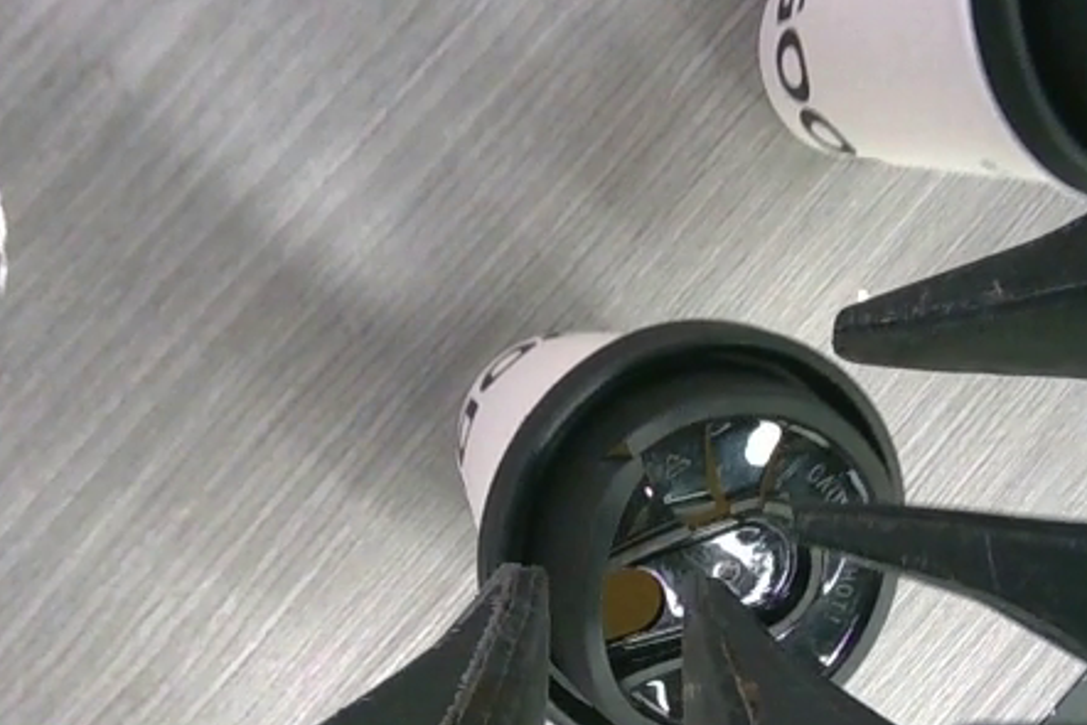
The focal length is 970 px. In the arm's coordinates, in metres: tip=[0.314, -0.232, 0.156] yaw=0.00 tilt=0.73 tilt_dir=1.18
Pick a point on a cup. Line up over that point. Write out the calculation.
Cup: pixel (1061, 30)
Spot straight below the gripper: (586, 560)
Offset right in the image ≈ 0.088 m
Offset up in the image ≈ 0.090 m
Image right, in the arm's axes = (cos(yaw), sin(yaw)) = (cos(0.00), sin(0.00)) = (1.000, 0.000)
Image up, in the arm's axes = (-sin(yaw), cos(yaw)) = (0.000, 1.000)
Move = offset right × image right + offset up × image up = 0.088 × (1.000, 0.000) + 0.090 × (0.000, 1.000) = (0.088, 0.090) m
Target = tip + move = (0.314, -0.232) + (0.088, 0.090) = (0.402, -0.142) m
Distance to move = √(0.088² + 0.090²) = 0.126 m
Lined up before moving (within 0.02 m)? 0.126 ≥ 0.02, so no
